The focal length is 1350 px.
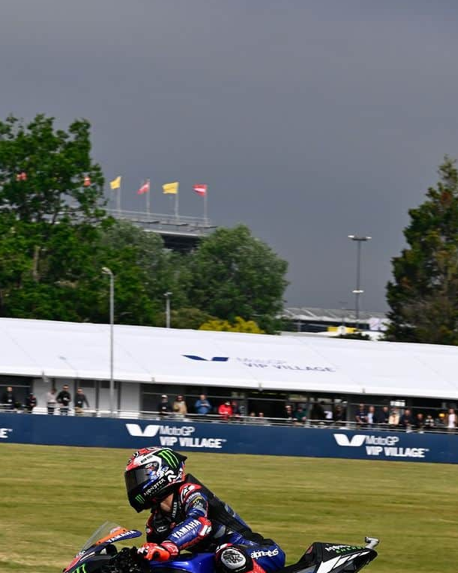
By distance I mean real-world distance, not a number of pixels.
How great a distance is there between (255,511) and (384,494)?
626 centimetres

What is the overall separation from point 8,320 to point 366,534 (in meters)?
38.3

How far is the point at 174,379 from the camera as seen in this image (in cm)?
5564

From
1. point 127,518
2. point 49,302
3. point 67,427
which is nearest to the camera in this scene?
point 127,518

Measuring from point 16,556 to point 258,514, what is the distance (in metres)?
8.19

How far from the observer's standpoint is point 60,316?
78.8m

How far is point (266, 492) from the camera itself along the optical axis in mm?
31201

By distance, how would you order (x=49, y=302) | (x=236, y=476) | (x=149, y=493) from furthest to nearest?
(x=49, y=302) > (x=236, y=476) > (x=149, y=493)

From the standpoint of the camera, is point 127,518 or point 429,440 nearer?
point 127,518

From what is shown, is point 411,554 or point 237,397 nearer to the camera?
point 411,554

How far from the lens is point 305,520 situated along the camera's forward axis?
2626 cm

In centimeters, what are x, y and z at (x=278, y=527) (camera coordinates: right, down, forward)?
(92, 448, 2500)

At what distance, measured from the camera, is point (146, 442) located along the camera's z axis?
41.1 meters

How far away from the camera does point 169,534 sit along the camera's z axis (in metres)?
8.10

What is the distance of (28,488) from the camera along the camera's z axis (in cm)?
2916

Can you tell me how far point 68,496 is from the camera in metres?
28.2

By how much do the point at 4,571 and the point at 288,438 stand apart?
1006 inches

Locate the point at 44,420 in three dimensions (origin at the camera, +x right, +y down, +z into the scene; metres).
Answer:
(-5.57, 4.05, 40.90)

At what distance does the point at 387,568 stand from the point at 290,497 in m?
10.7

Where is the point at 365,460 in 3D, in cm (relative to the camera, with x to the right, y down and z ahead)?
(432, 552, 4262)

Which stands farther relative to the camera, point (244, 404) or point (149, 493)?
point (244, 404)

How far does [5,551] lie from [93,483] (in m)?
11.4

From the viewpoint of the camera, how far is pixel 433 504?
31.0 metres
